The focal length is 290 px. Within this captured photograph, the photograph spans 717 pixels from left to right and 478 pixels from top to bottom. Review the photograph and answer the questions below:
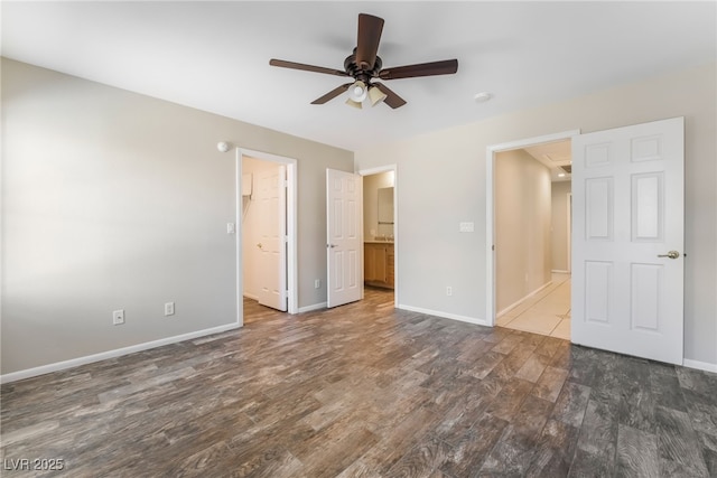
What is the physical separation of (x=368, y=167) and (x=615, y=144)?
3033 mm

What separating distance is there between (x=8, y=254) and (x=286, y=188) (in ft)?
8.81

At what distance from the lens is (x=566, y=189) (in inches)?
301

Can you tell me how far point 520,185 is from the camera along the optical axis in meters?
4.58

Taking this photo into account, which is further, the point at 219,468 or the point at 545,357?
the point at 545,357

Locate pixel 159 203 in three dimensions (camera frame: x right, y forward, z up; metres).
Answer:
(-2.01, 2.97, 0.36)

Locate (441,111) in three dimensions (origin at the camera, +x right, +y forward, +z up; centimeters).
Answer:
(93, 326, 142)

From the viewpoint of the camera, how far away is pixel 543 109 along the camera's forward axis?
312 cm

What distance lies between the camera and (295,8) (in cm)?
176

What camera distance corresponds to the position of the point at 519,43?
207cm

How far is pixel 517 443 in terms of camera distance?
1.58m

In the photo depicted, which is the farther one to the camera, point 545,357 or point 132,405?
point 545,357

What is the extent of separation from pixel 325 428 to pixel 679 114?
3.71 m

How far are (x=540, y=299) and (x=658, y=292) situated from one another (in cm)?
242

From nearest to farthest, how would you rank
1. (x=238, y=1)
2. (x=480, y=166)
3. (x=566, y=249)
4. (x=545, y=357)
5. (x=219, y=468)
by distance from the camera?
(x=219, y=468), (x=238, y=1), (x=545, y=357), (x=480, y=166), (x=566, y=249)

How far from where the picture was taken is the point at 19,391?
2129 millimetres

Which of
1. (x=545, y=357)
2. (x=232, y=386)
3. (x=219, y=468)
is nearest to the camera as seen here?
(x=219, y=468)

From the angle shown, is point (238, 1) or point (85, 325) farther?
point (85, 325)

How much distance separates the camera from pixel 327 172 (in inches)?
172

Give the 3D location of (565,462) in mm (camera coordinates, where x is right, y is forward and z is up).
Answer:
(1023, 1452, -1109)

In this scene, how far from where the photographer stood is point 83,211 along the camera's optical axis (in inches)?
101

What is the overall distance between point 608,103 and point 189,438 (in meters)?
4.24

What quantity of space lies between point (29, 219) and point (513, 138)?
4.58 metres
